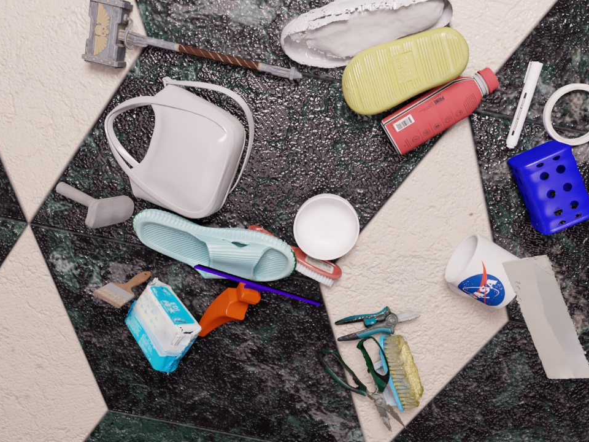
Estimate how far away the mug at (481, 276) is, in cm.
90.8
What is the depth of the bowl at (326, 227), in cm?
90.5
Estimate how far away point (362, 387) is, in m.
0.97
